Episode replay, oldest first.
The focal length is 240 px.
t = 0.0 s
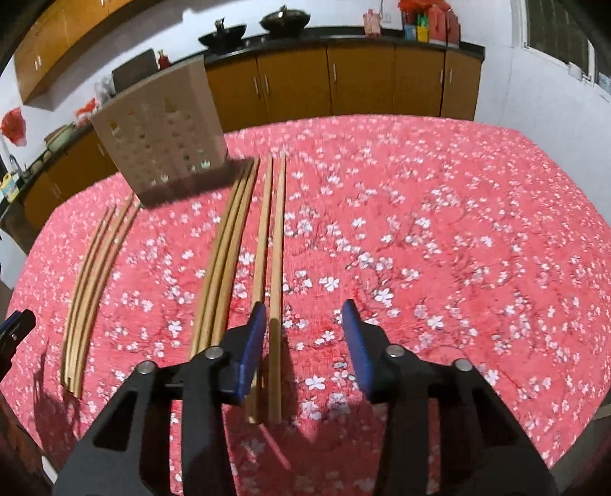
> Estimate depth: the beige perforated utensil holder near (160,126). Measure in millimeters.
Around 177 millimetres
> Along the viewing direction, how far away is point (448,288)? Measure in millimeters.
Around 140 millimetres
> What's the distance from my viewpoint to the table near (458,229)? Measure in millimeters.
Around 171 millimetres
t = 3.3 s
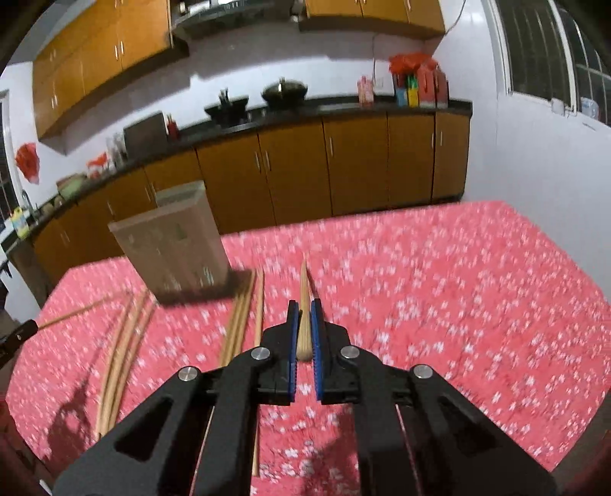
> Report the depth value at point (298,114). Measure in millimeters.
Around 1241 millimetres
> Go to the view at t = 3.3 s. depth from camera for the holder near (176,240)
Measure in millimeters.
Around 247 millimetres
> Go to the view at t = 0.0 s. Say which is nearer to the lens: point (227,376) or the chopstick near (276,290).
Point (227,376)
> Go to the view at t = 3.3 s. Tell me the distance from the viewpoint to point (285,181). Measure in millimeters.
Around 1404 millimetres
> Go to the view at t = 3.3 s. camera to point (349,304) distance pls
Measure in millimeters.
Around 274 millimetres
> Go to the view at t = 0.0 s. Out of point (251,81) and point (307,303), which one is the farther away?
Point (251,81)
